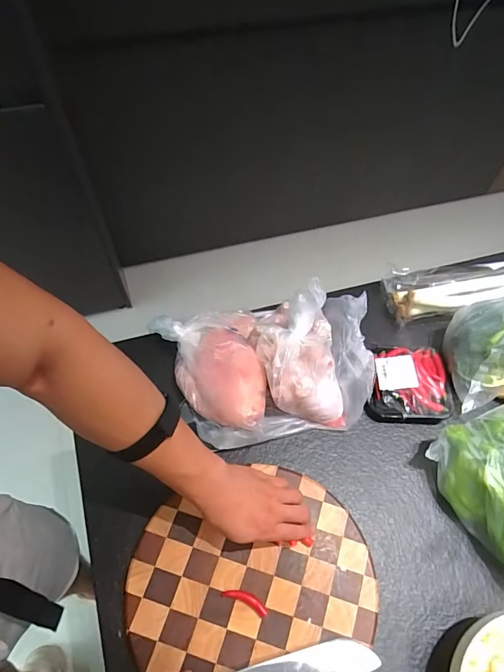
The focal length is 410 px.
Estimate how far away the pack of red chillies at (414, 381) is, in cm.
67.3
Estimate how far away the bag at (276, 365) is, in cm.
62.9
